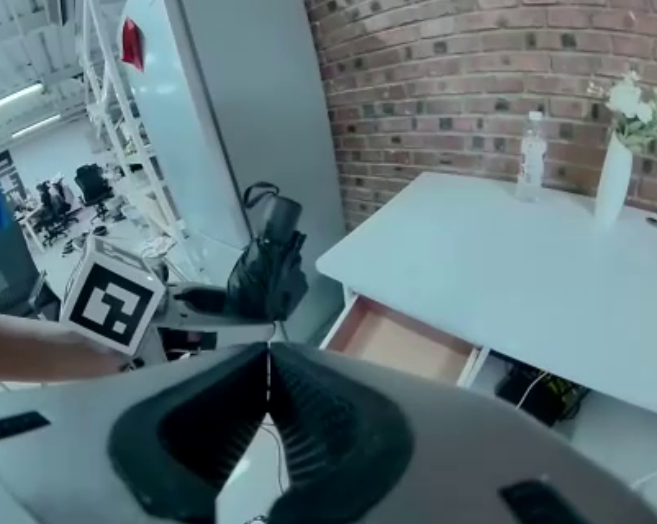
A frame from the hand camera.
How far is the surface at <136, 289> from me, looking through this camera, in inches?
~5.8 in
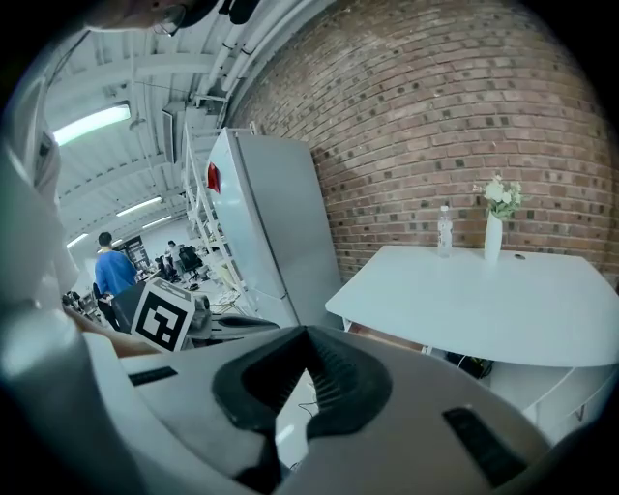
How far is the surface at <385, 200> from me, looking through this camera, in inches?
~28.6 in
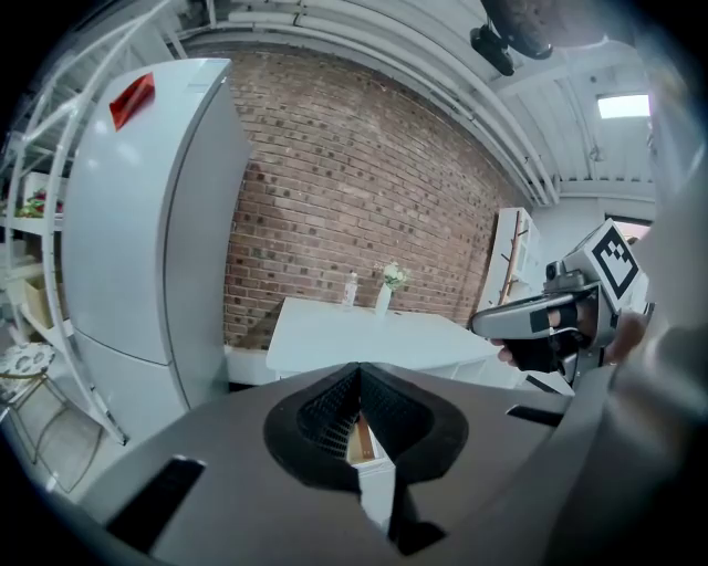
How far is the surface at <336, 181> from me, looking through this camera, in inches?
~34.3 in
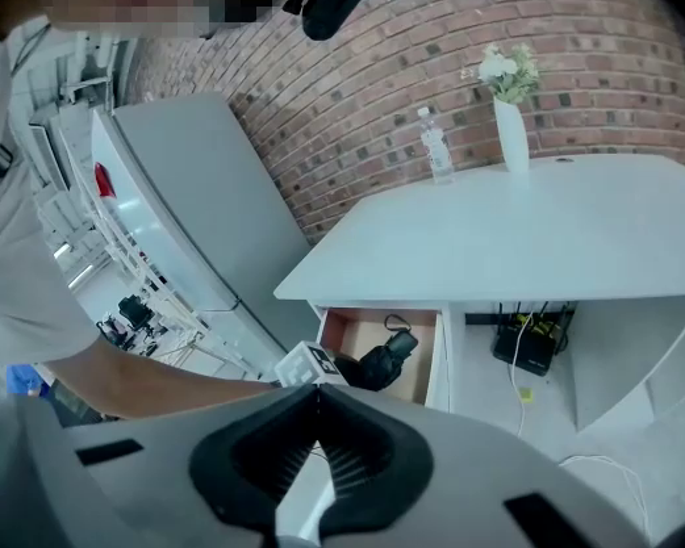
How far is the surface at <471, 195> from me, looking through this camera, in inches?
~16.6 in
